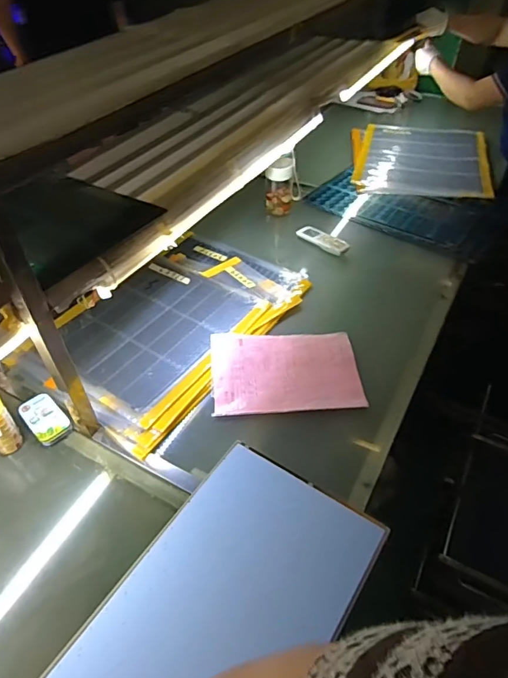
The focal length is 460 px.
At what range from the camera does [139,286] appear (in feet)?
3.841

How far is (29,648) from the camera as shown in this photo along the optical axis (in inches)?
22.97

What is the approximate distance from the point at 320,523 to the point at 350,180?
1189 mm

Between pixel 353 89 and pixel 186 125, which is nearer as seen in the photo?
pixel 186 125

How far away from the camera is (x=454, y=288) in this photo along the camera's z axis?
46.18 inches

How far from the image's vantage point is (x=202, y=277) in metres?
1.169

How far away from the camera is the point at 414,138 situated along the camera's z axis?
184.5 cm

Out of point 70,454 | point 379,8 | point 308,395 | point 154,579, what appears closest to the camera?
point 154,579

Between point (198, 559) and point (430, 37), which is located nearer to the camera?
point (198, 559)

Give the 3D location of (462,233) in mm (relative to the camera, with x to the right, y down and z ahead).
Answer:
(608, -307, 1380)

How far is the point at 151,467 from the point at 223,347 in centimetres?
30.9

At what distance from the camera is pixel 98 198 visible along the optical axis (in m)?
0.926

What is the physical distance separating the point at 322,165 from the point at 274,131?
107.8 cm

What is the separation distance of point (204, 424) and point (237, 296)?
0.367 meters

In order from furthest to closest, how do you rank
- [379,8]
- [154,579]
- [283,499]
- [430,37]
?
[379,8], [430,37], [283,499], [154,579]

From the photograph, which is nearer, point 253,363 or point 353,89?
point 253,363

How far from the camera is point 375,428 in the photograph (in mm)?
877

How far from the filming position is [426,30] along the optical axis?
1629mm

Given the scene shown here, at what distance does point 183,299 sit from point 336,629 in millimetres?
759

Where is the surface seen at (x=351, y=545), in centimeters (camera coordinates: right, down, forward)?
(15.1, 32.1, 70.0)

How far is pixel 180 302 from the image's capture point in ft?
3.633

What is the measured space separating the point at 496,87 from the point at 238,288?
3.558ft

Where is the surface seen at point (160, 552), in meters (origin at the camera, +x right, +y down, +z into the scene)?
(-0.145, 0.329, 0.684)
